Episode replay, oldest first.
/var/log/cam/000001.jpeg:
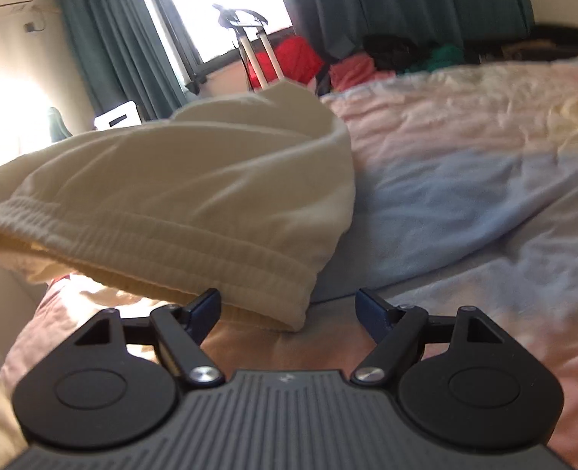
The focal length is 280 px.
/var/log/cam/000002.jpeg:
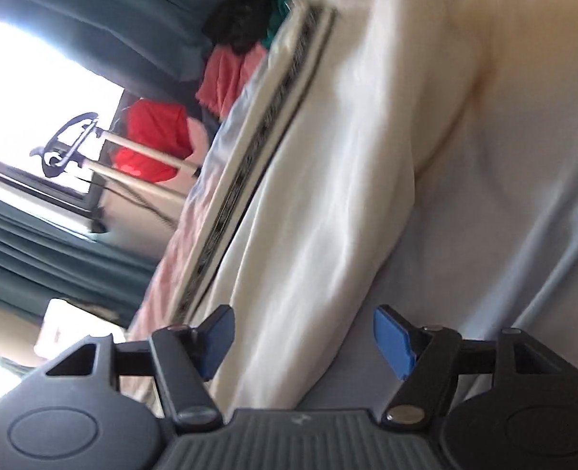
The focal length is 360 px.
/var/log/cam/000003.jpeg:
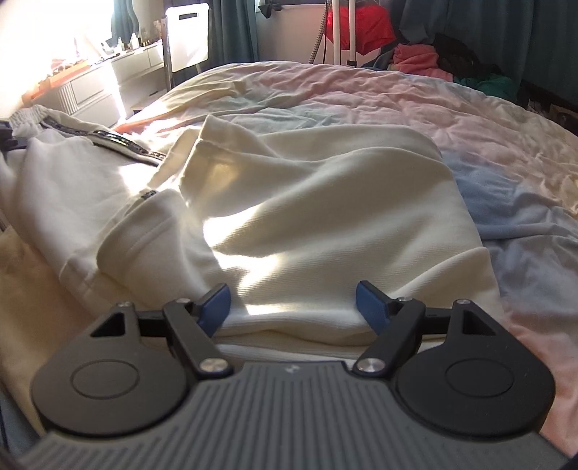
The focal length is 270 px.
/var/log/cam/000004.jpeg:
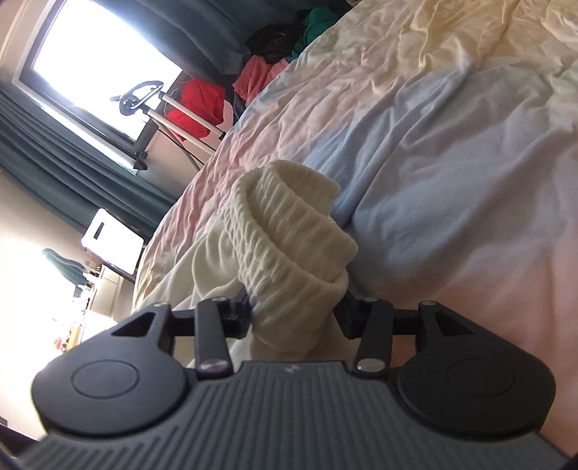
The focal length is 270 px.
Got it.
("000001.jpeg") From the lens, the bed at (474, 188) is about 21 centimetres away.
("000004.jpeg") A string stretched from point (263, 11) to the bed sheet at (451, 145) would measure 159 centimetres.
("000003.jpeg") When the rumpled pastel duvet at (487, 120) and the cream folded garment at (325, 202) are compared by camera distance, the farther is the rumpled pastel duvet.
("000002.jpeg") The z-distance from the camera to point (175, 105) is 113 centimetres.
